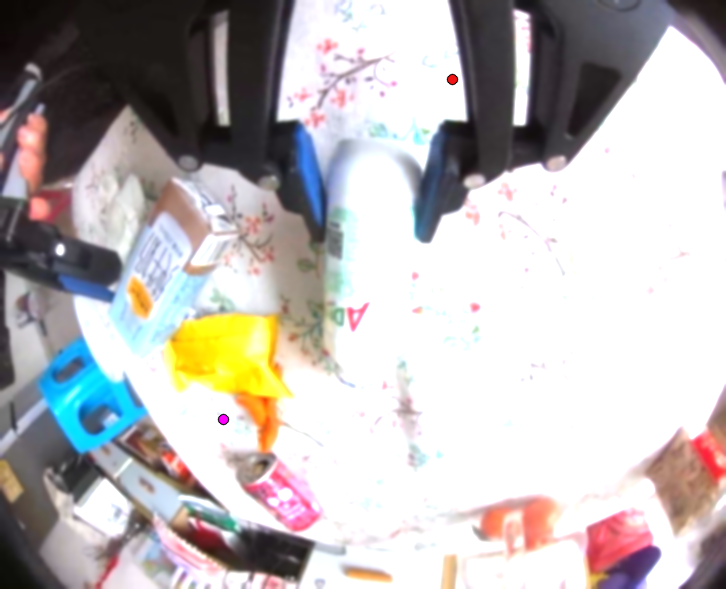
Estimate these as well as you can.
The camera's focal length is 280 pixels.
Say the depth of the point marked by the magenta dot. 225 millimeters
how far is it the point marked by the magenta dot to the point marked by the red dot 312 millimeters
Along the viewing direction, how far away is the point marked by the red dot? 95 millimeters
